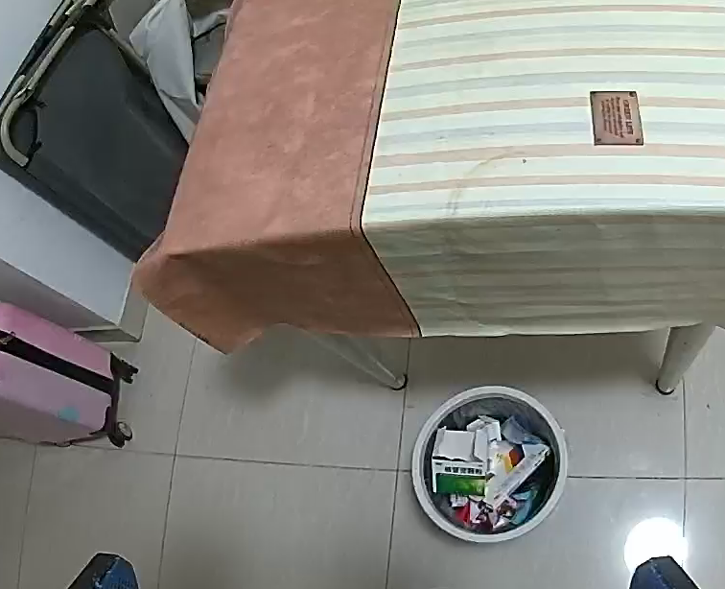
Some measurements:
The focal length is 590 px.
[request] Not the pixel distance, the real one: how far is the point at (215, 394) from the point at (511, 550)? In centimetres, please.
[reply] 80.3
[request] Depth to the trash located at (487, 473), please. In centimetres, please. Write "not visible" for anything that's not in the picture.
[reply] 92.5
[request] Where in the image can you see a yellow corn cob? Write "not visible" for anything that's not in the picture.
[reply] not visible
